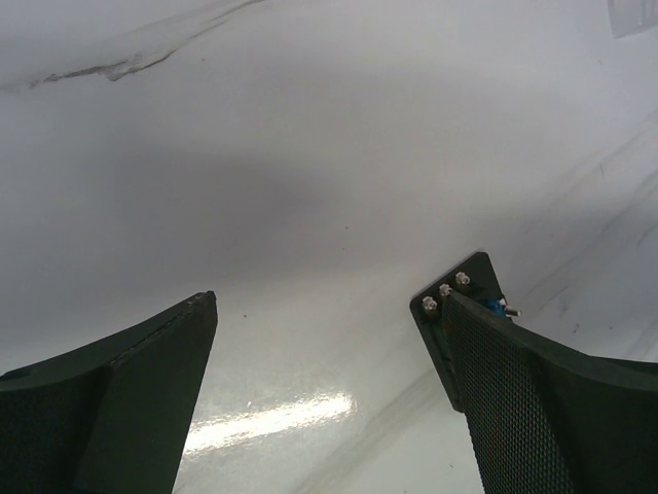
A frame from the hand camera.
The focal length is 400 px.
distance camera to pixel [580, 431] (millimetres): 62
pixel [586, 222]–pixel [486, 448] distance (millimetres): 288
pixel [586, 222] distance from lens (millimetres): 326
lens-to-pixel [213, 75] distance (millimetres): 194
